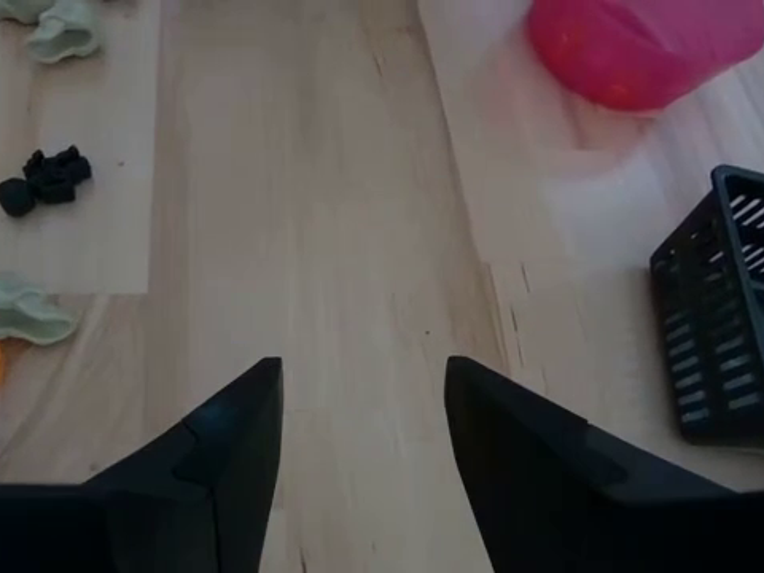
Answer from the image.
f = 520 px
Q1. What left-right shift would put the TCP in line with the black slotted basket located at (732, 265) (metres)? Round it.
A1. 0.14 metres to the right, approximately.

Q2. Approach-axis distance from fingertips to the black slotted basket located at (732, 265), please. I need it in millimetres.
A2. About 82 millimetres.

